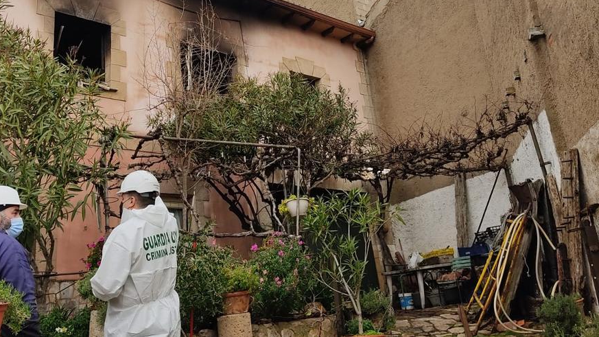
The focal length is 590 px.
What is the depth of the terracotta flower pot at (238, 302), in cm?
580.1
